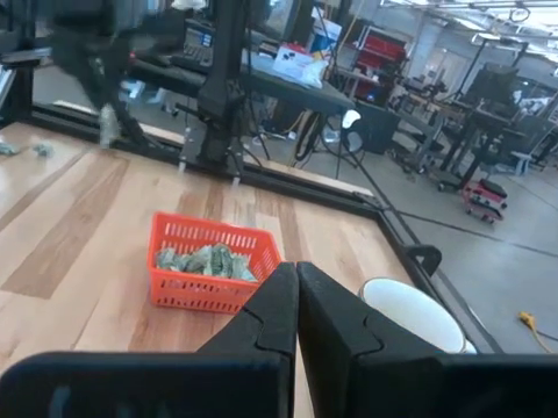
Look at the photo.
Prompt: So which is further, pixel 181,333 or pixel 442,102?
Response: Pixel 442,102

Prompt: Is the distance from the camera to pixel 410,257 smaller than the distance from the camera to pixel 105,223?
Response: No

Prompt: What's the camera's distance to pixel 329,314? No need to be exact.
Response: About 7 cm

Prompt: Pick the nearer of pixel 470,122 and pixel 526,207.
Response: Pixel 470,122

